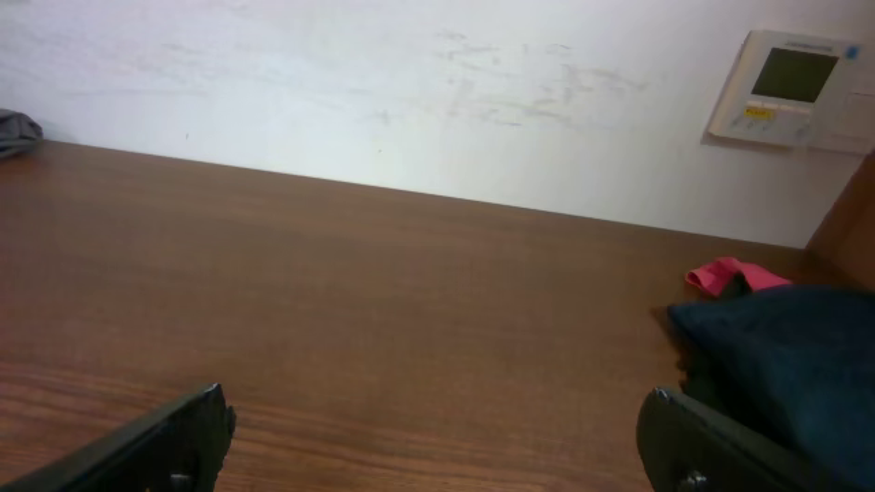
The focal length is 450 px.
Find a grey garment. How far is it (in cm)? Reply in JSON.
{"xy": [19, 129], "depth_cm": 55.7}
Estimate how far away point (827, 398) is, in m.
0.30
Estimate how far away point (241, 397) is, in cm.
29.1
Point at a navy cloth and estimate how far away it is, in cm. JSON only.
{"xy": [785, 336], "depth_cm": 35.6}
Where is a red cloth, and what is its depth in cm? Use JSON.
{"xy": [712, 275], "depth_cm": 49.8}
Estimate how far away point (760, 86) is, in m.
0.53
